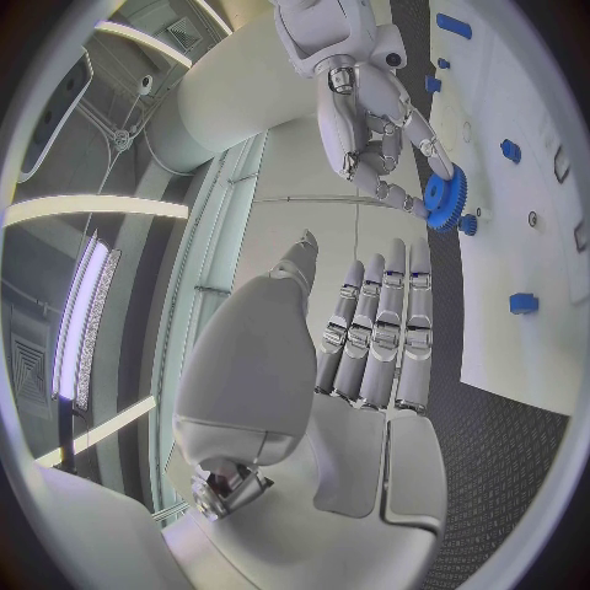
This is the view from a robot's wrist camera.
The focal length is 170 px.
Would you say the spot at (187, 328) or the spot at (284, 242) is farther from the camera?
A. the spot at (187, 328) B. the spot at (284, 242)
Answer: A
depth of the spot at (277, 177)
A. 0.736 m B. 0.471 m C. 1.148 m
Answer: C
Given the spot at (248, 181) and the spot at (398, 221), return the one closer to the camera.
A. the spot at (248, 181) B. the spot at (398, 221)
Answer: B
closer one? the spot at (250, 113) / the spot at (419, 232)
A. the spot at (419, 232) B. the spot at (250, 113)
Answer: A
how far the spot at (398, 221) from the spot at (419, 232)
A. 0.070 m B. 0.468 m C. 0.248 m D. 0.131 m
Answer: D
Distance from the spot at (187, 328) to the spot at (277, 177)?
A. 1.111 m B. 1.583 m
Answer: B
